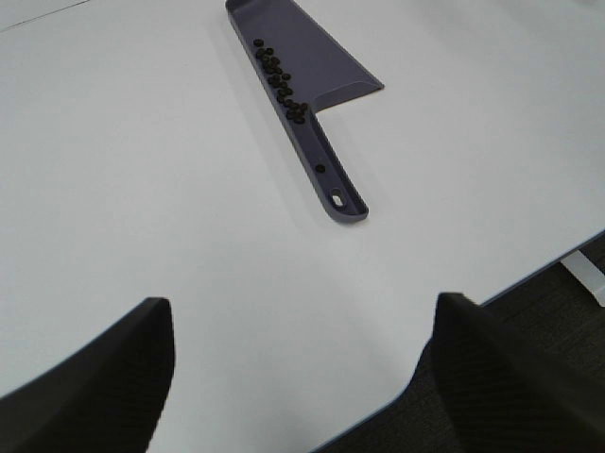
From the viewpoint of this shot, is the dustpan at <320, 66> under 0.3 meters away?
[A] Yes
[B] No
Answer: B
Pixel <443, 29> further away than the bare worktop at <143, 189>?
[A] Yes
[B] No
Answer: A
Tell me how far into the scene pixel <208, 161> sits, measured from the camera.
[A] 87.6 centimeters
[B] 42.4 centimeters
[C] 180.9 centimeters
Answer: B
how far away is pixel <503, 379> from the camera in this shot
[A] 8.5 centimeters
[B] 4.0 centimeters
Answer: A
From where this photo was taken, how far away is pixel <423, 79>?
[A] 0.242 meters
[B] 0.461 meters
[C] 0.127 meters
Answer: B
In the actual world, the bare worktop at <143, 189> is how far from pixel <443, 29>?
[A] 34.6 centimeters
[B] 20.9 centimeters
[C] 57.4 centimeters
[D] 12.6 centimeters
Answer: A
